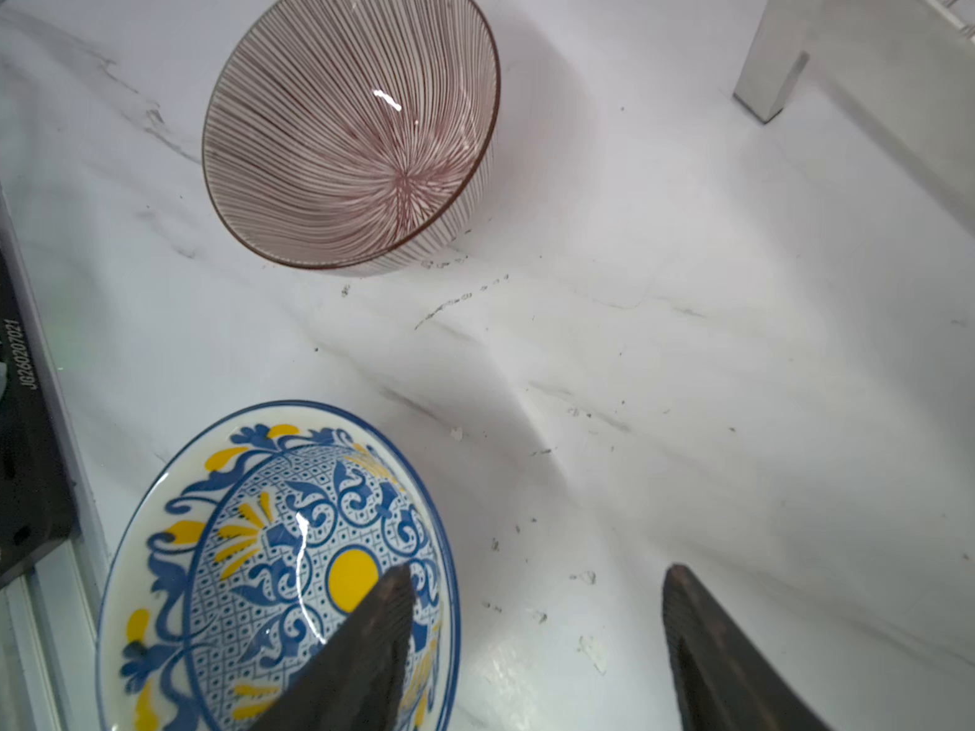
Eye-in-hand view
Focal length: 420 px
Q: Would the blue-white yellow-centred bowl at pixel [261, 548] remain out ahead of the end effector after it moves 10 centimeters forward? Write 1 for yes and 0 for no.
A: 0
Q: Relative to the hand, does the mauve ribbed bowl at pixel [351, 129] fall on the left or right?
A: Left.
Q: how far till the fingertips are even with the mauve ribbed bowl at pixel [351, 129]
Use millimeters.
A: 153 millimeters.
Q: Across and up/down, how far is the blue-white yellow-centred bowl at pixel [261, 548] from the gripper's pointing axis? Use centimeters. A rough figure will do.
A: Left by 11 centimeters, then down by 5 centimeters.
